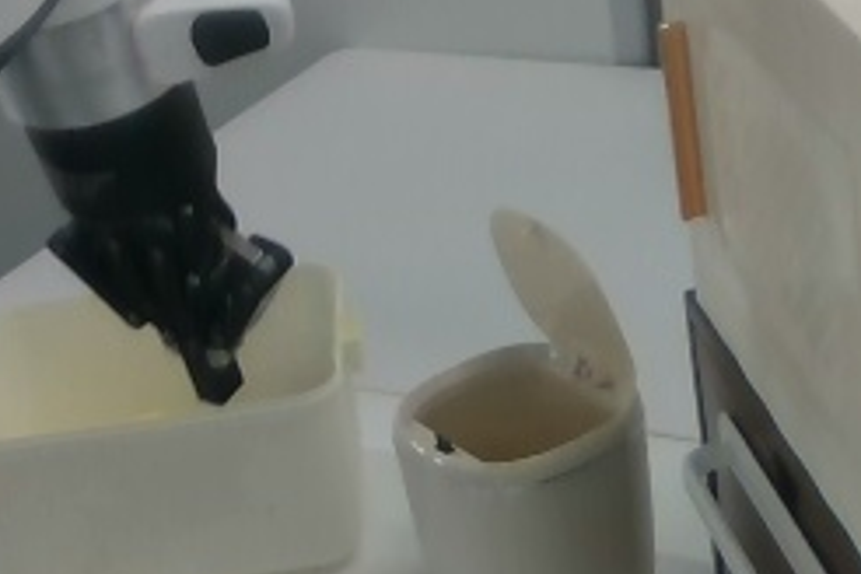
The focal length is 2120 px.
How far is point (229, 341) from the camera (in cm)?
98.6
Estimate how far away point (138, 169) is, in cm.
90.8
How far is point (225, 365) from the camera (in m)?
1.013
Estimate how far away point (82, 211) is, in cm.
92.4
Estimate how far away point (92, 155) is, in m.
0.900
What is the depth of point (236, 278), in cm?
95.5
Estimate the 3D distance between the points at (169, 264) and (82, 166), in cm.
6.7
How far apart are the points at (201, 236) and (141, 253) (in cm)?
4.4
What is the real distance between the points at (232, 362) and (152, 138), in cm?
14.4
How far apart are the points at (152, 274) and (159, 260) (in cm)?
2.7
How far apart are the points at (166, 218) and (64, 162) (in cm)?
5.5
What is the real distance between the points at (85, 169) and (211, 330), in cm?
11.5
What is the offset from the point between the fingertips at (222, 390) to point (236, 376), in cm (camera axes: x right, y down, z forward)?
0.9, -0.6, -1.4
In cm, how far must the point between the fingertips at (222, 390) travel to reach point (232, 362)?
2.6
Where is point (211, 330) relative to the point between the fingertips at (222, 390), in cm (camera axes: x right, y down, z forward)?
0.2, -2.5, -4.3
